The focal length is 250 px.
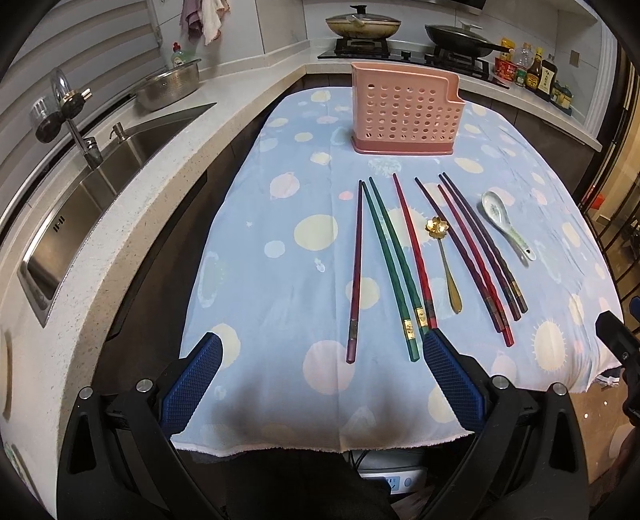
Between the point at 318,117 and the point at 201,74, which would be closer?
the point at 318,117

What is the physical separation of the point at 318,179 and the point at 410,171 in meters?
0.14

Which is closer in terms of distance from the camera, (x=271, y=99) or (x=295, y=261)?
(x=295, y=261)

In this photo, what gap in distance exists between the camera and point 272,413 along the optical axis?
0.18 m

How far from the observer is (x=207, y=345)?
94 mm

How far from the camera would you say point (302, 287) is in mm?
247

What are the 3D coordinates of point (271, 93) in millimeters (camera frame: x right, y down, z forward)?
(-123, -409, 496)

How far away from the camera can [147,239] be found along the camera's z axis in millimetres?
259

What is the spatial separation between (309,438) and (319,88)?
717 mm

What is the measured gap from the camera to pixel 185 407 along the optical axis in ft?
0.22

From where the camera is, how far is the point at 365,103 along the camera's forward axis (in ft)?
0.99

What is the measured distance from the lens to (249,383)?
0.639 feet

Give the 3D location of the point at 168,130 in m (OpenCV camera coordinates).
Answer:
(-0.411, -0.348, 0.502)

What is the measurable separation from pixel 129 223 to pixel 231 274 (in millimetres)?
157

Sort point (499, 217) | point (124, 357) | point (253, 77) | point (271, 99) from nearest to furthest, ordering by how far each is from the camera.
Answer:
point (124, 357), point (499, 217), point (271, 99), point (253, 77)

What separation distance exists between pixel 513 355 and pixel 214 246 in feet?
1.20

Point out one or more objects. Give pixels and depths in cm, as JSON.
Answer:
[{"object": "gold spoon", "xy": [442, 260], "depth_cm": 25.3}, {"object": "cloth-covered worktop", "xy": [279, 248], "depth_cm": 27.6}]

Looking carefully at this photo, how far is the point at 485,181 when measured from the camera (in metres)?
0.33
